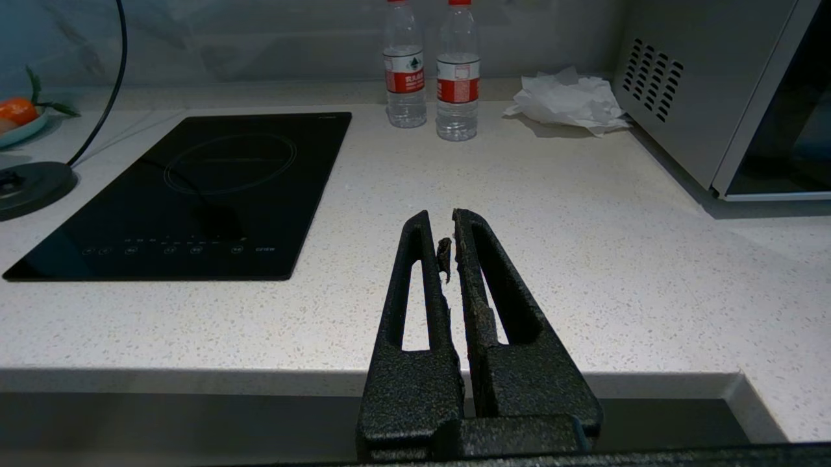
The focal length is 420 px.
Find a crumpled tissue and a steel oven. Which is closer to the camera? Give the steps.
Crumpled tissue: at (567, 98), depth ~ 66.3 cm
Steel oven: at (713, 91), depth ~ 45.5 cm
Compare the depths: 45.5 < 66.3
Closer: steel oven
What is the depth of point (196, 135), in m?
0.671
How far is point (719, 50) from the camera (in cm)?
44.3
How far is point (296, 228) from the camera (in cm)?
47.1
